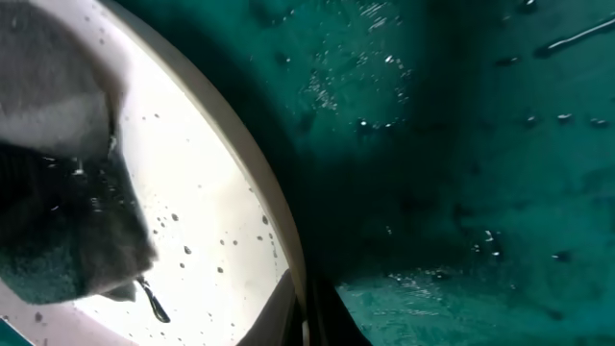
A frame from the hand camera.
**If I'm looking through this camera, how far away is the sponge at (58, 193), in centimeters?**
10.1 cm from the camera.

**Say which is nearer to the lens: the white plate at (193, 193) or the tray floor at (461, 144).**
I'd say the tray floor.

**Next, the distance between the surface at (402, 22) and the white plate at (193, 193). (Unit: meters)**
Approximately 0.074 m.

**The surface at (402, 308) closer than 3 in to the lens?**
No.

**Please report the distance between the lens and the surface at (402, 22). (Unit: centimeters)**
Looks like 6.2 cm.

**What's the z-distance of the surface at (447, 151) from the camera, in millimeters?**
Estimated at 69 mm.

